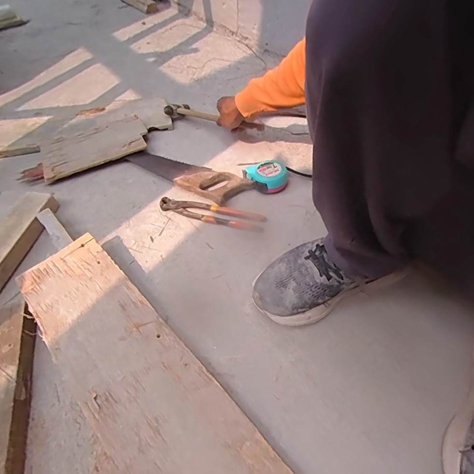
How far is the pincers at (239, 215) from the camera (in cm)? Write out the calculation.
Endpoints: (159, 201), (263, 222)
Physical size ≈ 21.4 cm
Apparent size = √((263 - 159)² + (222 - 201)²) = 106 px
Focal length ≈ 300 px
Distance = focal length · physical size / apparent size = 300 · 21.4 / 106 = 60.6 cm
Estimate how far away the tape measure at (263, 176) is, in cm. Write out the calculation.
Endpoints: (243, 175), (288, 175)
Physical size ≈ 9.7 cm
Apparent size = 288 - 243 = 45 px
Distance = focal length · physical size / apparent size = 300 · 9.7 / 45 = 64.7 cm
